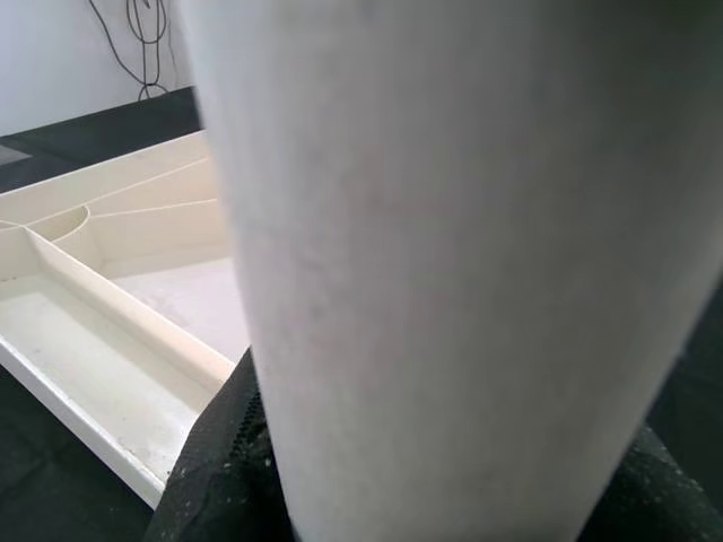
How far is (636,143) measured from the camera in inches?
1.69

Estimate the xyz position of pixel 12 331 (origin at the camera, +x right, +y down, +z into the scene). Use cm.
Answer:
(-17.9, 3.4, 23.4)

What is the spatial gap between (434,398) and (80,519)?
20.3 centimetres

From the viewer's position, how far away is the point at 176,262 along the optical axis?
289mm

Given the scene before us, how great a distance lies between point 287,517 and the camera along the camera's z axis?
2.60 inches

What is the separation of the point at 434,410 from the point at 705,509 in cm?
4.0

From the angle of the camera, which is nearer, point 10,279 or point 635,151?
point 635,151

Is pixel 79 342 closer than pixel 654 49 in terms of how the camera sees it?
No

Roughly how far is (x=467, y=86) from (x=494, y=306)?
22 mm

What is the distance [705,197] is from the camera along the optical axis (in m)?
0.046

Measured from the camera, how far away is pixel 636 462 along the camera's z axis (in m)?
0.065

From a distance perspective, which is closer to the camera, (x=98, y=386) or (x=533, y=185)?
(x=533, y=185)

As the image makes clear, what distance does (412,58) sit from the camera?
41 mm

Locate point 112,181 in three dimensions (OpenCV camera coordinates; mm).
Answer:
(-175, -59, 320)

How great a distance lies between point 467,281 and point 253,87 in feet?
0.096

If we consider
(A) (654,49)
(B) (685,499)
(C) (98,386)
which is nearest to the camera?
(A) (654,49)

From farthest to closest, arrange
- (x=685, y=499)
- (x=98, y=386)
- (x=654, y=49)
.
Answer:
(x=98, y=386) → (x=685, y=499) → (x=654, y=49)

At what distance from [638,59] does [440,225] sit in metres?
0.022

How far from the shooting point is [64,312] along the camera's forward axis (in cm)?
24.6

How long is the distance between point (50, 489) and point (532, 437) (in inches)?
8.71

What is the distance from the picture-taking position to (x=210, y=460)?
0.201 ft

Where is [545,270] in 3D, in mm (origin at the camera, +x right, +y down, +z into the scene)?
(19, 0, 47)

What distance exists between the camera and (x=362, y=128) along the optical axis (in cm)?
4.3
